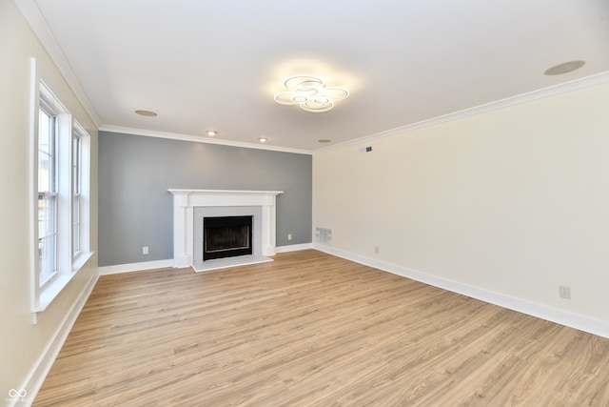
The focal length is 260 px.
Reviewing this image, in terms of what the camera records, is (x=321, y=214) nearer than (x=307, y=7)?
No

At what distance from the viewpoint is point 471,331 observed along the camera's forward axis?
251 centimetres

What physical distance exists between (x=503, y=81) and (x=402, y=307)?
2569 mm

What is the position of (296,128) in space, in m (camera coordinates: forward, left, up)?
(4.23, 0.13, 1.21)

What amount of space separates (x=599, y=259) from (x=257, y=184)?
498cm

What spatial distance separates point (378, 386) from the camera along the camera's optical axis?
5.87ft

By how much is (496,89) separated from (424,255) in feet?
7.63

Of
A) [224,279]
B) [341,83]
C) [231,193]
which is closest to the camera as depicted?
[341,83]

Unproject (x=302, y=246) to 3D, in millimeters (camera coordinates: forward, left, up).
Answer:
(6215, 56, -1015)

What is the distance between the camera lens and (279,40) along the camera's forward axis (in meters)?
1.91

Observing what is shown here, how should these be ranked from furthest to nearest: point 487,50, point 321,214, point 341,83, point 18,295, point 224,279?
point 321,214, point 224,279, point 341,83, point 487,50, point 18,295

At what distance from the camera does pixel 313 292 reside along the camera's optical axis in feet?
11.5

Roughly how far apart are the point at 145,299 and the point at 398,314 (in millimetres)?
2998

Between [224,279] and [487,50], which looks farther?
[224,279]

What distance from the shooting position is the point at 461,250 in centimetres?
349

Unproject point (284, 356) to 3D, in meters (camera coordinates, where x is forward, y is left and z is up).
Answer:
(2.10, 0.16, -1.23)

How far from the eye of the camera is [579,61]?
2.18 m

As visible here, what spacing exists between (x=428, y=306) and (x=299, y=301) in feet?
5.00

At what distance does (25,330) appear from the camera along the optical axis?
5.25 ft

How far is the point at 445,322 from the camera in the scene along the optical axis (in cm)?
268

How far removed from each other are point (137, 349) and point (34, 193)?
1.42m

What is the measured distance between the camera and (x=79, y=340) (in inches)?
90.3
